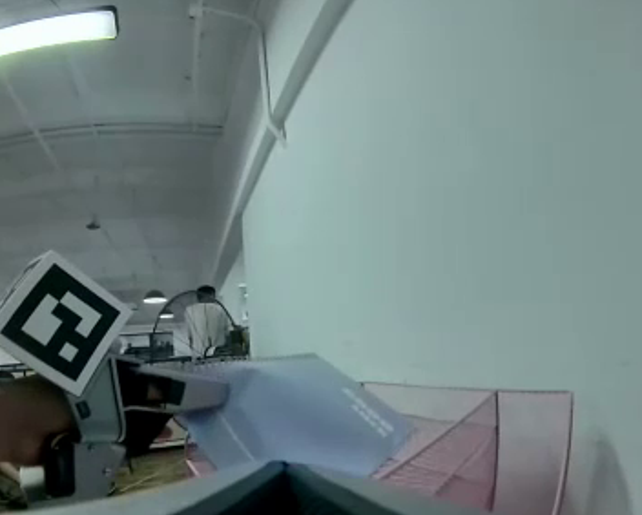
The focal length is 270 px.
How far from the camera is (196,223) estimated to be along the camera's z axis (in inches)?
173.99

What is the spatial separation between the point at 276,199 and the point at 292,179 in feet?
0.73

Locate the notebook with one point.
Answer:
(287, 413)

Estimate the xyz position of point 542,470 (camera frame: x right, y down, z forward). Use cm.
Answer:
(28.0, 23.5, 22.0)

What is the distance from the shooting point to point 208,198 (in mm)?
3804

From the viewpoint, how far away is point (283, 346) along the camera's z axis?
47.83 inches

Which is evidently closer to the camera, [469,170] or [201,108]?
[469,170]

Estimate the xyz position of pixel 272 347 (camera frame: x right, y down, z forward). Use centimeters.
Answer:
(-25.6, 47.1, 138.0)

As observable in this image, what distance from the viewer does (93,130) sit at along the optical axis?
214.5cm

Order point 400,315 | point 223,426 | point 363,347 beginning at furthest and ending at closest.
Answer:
point 363,347, point 400,315, point 223,426

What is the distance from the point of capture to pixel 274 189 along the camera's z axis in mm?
1377

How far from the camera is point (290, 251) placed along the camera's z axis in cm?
115.2

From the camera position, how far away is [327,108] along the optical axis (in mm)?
891

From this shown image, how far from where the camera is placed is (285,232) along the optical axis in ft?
3.99

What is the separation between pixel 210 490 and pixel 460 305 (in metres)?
0.46

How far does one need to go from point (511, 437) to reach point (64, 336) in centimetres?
45.0

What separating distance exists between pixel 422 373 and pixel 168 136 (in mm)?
3131

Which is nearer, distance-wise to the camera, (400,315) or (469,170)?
(469,170)

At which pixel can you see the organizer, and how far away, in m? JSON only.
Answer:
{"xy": [506, 450], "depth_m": 0.259}
